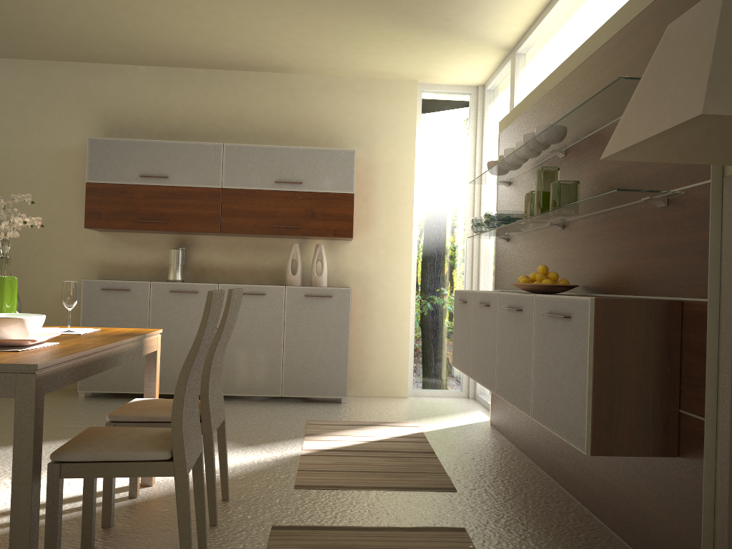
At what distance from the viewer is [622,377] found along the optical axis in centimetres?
229

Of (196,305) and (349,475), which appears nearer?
(349,475)

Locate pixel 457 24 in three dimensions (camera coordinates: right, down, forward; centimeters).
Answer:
(68, -185, 469)

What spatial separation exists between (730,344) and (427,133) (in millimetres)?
4796

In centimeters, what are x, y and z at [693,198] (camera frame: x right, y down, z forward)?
(117, -27, 226)

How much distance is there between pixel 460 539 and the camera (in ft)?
8.71

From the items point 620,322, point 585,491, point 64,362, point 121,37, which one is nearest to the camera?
point 64,362

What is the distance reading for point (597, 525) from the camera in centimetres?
288

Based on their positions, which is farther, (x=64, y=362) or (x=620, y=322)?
(x=620, y=322)

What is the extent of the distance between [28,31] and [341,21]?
8.41 feet

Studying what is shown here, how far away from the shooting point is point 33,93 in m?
5.77

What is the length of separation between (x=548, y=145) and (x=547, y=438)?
5.42 feet

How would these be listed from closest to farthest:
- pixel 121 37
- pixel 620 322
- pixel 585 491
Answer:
pixel 620 322, pixel 585 491, pixel 121 37

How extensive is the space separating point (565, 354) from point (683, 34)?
130 cm

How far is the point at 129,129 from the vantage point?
19.1ft

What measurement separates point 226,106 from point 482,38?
2.41 meters

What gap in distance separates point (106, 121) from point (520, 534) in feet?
16.4

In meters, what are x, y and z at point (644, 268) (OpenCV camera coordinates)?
(1.14, -0.02, 2.59)

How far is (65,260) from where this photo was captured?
5.77m

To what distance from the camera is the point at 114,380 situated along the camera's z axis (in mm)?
5447

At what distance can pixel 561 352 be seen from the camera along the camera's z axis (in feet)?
8.36

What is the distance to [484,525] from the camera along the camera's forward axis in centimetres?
282

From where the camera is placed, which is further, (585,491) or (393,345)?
(393,345)
